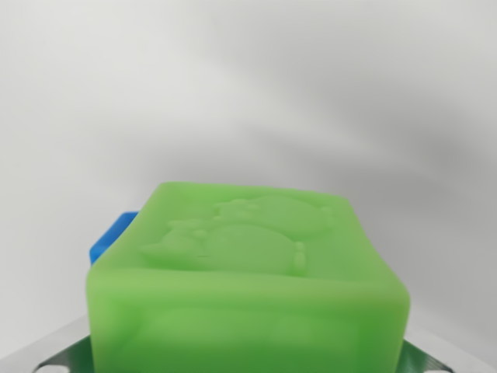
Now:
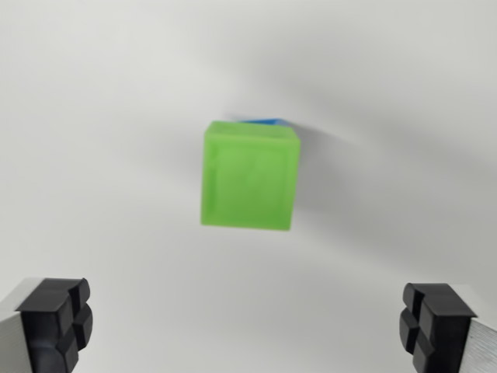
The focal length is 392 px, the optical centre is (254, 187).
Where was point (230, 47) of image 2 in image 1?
[141, 123]
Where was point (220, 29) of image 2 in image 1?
[128, 102]
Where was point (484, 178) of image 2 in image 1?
[462, 298]
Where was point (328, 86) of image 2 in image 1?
[268, 179]
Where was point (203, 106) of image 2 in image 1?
[105, 194]
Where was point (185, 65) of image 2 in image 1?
[81, 143]
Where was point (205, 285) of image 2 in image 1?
out of view
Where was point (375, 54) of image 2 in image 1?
[329, 144]
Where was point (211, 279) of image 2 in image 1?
out of view
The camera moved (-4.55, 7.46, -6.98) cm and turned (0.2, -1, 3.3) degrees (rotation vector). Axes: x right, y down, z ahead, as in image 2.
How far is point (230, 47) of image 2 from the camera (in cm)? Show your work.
Same point in image 1: (141, 123)
Lens distortion: small
Without the rotation = (141, 123) rotated by (-0.2, 1, -3.3) degrees = (145, 131)
Disparity in x = 145 - 230 = -85 px
Pixels from centre = 145 - 254 = -109 px
Depth = (focal length * move right - pixels from centre * move ahead) / disparity = (392 * (-4.55) - (-109) * (-6.98)) / (-85) = (-1783.6 - 760.82) / (-85) = -2544.42 / (-85) = 29.9 cm
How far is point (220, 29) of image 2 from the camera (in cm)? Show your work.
Same point in image 1: (128, 102)
Lens distortion: small
Without the rotation = (128, 102) rotated by (-0.2, 1, -3.3) degrees = (131, 111)
Disparity in x = 131 - 220 = -89 px
Pixels from centre = 131 - 254 = -123 px
Depth = (focal length * move right - pixels from centre * move ahead) / disparity = (392 * (-4.55) - (-123) * (-6.98)) / (-89) = (-1783.6 - 858.54) / (-89) = -2642.14 / (-89) = 29.7 cm
